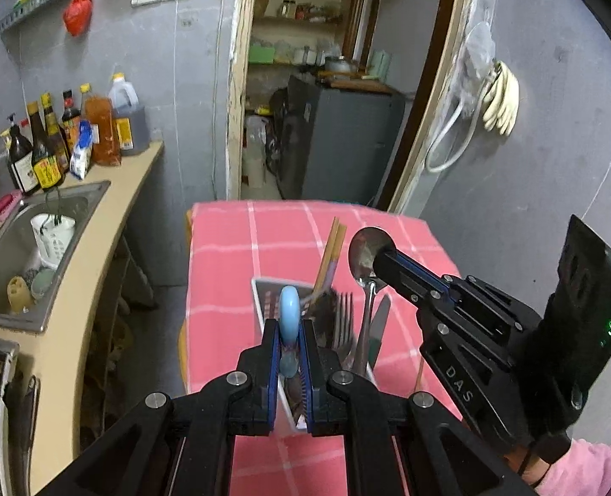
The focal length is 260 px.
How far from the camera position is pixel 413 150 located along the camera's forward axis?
0.952 m

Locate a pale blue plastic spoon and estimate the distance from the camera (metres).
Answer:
(291, 311), 0.112 metres

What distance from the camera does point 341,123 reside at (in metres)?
1.149

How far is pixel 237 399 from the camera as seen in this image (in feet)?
0.231

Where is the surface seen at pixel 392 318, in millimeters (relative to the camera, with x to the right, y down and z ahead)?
(137, 109, 384)

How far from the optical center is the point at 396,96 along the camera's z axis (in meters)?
1.108

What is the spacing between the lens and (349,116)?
1130mm

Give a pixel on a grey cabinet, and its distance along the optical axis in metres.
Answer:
[335, 135], 1.188 metres

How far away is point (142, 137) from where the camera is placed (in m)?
0.603

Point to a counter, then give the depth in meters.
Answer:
[122,216], 0.431 meters

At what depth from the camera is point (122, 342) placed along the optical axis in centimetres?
84.7

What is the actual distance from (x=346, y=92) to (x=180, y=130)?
0.765 metres

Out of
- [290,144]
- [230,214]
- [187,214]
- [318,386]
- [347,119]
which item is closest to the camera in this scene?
[318,386]

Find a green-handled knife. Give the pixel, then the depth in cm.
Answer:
(379, 322), 37.3 cm

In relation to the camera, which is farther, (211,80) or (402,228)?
(211,80)

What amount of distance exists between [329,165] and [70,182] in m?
1.149

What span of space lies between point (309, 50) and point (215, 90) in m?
1.393

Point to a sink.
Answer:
(7, 254)

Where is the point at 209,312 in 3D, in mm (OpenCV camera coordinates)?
(-125, 84, 320)

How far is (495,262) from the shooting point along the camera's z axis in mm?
733

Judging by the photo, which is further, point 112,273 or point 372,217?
point 112,273

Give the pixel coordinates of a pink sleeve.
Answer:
(590, 475)

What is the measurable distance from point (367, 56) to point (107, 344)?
2128mm
